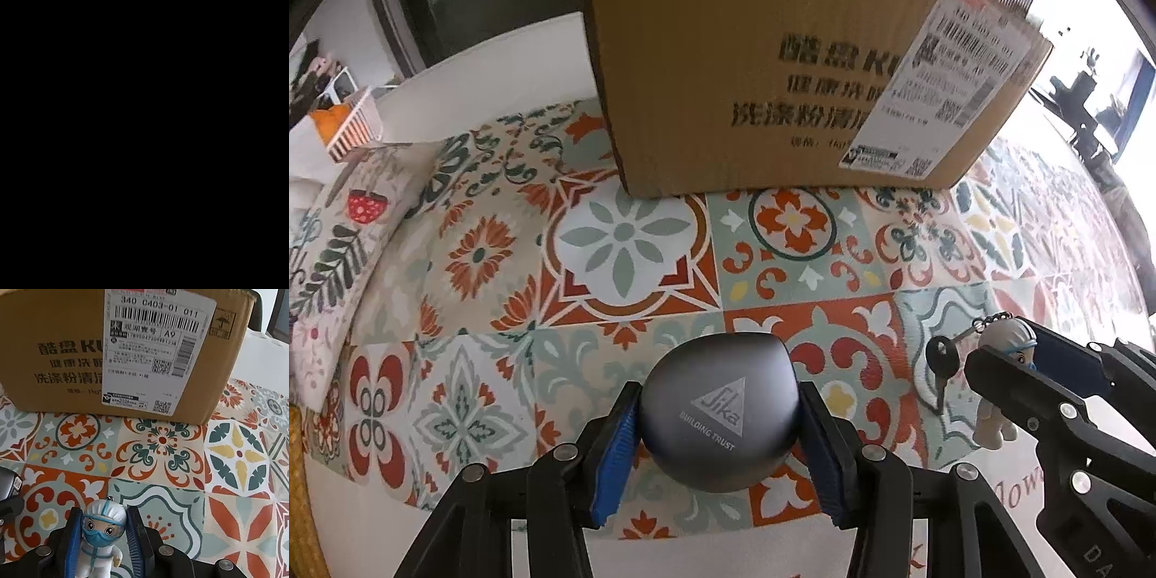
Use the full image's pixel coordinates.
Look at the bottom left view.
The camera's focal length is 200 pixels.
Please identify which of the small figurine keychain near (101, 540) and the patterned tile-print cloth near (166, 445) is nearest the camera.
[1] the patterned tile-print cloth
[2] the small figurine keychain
[2]
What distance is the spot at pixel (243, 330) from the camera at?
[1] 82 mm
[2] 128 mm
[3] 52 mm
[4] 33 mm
[2]
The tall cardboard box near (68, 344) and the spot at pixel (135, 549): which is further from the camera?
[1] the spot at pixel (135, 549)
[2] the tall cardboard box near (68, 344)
[2]
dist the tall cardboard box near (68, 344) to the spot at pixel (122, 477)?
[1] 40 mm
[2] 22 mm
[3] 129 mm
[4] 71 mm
[3]
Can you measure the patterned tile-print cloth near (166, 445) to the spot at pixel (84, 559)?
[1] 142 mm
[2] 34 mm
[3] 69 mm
[1]
